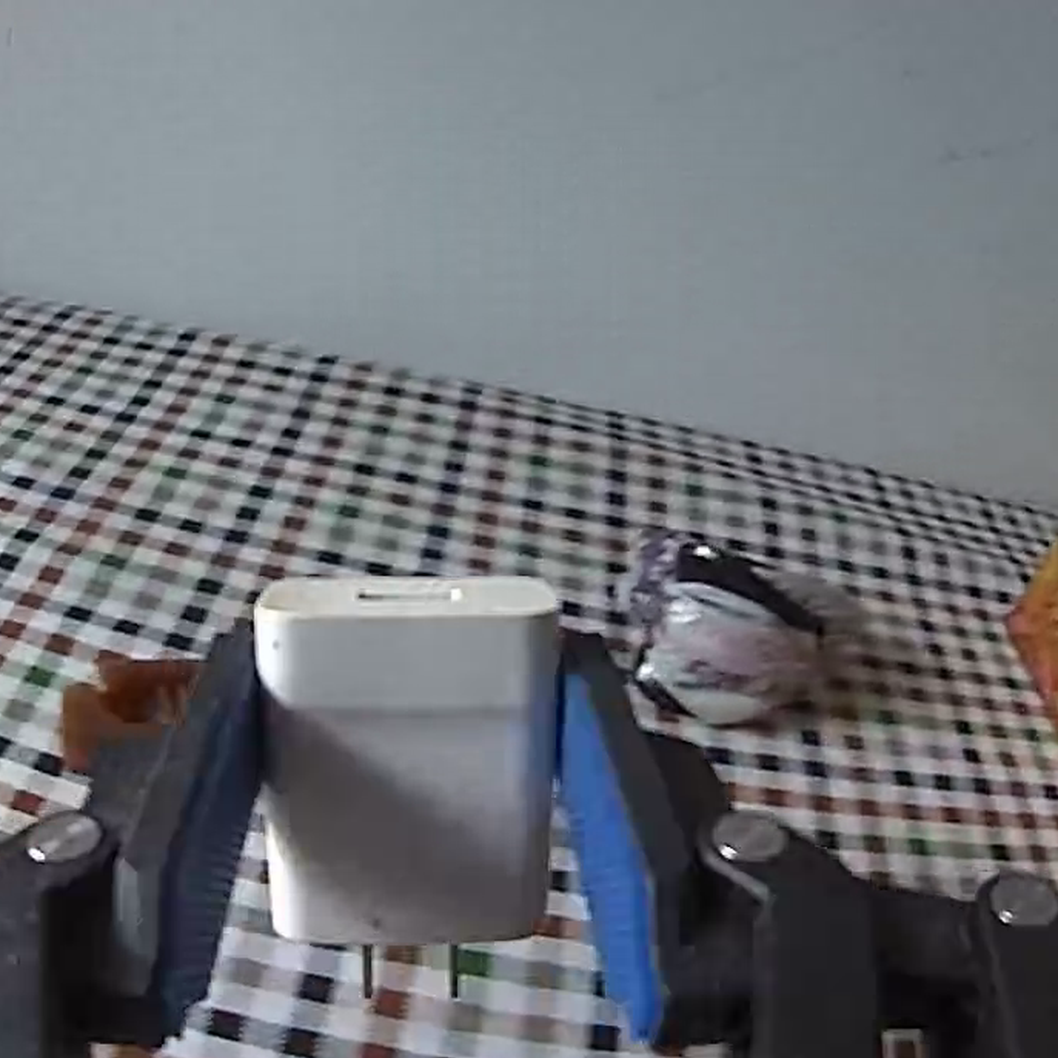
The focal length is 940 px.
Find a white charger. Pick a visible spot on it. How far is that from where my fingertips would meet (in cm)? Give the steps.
Where the fingertips would meet: at (405, 664), depth ≈ 13.1 cm
White charger: at (411, 692), depth ≈ 9.7 cm
Ahead = object depth - fingertip depth = 9.7 - 13.1 = -3.4 cm
Right of the fingertips ≈ 0.1 cm
Down from the fingertips ≈ -0.6 cm
Straight-line distance = √(ahead² + right² + down²) = √((-3.4)² + 0.1² + (-0.6)²) = 3.5 cm
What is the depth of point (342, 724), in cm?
9.7
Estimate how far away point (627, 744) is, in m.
0.089
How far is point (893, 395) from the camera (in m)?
0.331
